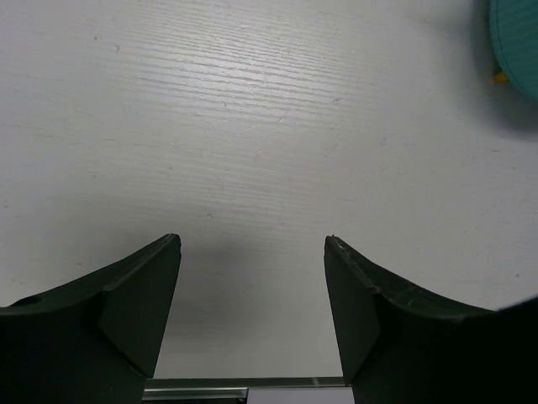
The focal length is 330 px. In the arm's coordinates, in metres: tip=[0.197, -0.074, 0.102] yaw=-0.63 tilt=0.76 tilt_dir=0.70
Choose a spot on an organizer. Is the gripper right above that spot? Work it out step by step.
Organizer: pixel (517, 42)
Spot straight below the gripper: (228, 208)
Gap right in the image ≈ 0.194 m
Gap up in the image ≈ 0.114 m
Image right, in the arm's axes = (cos(yaw), sin(yaw)) = (cos(-0.63), sin(-0.63)) = (0.808, -0.589)
Image up, in the arm's axes = (-sin(yaw), cos(yaw)) = (0.589, 0.808)
Move = gap right · image right + gap up · image up = 0.194 · (0.808, -0.589) + 0.114 · (0.589, 0.808) = (0.224, -0.022) m
Goal = tip + move = (0.197, -0.074) + (0.224, -0.022) = (0.421, -0.096) m
Distance to move = √(0.224² + (-0.022)²) = 0.225 m
Lined up (within 0.02 m)? 0.225 ≥ 0.02, so no
